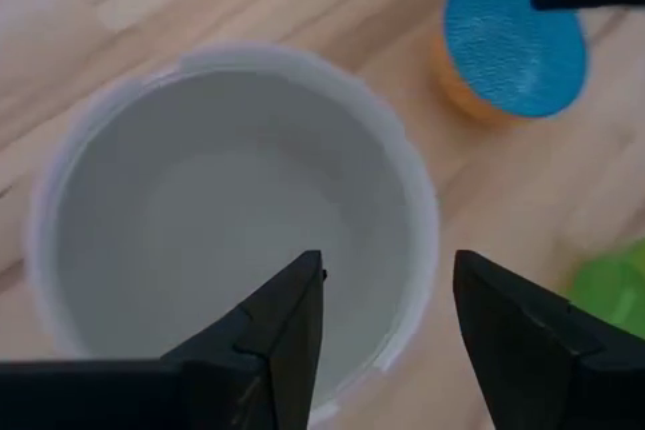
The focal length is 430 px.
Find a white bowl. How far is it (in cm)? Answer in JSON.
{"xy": [241, 163], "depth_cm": 28.8}
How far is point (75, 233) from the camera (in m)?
0.200
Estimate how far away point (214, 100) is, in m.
0.237
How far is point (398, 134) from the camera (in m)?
0.230
